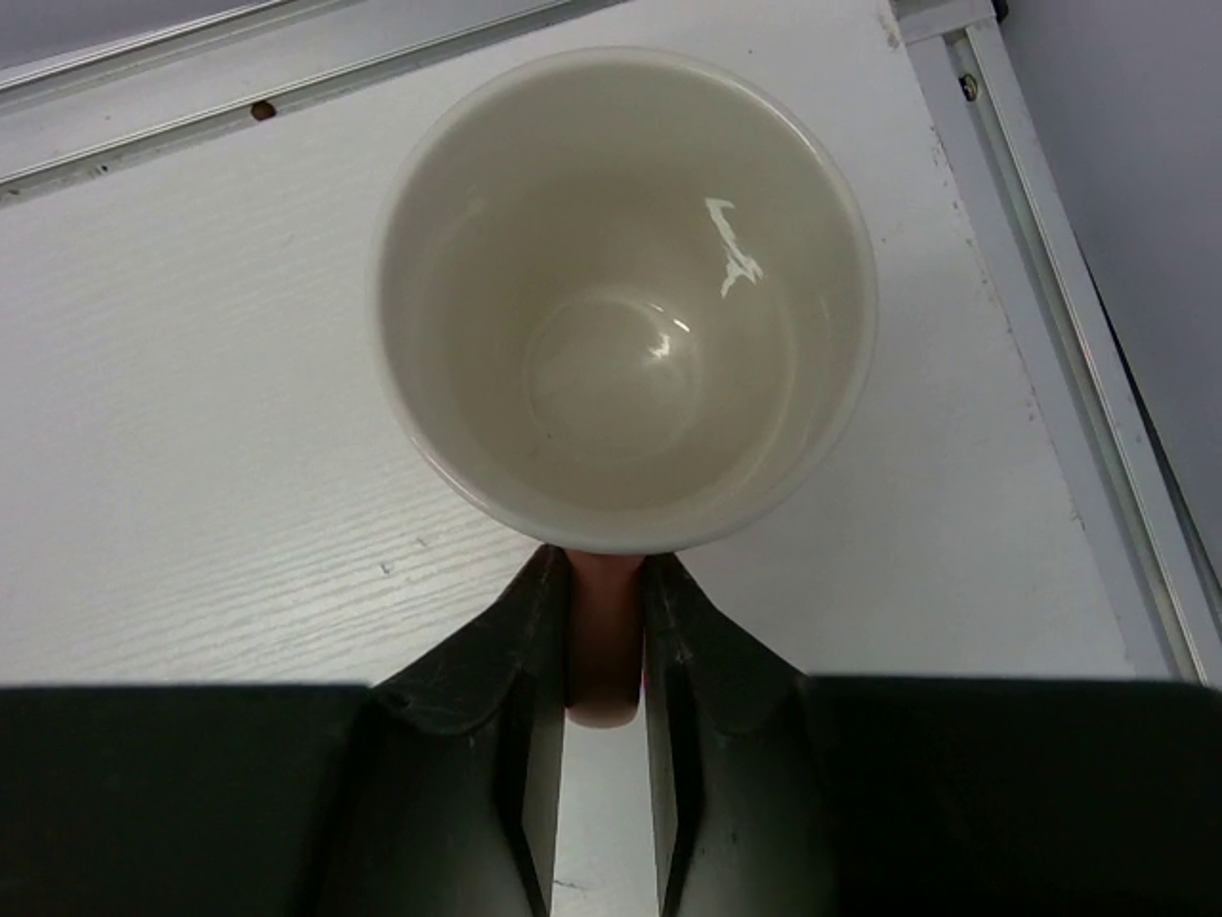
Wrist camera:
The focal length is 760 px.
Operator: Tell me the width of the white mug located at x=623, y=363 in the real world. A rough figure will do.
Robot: 0.08 m wide.
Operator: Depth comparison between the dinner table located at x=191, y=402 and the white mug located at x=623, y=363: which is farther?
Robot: The dinner table, I'd say.
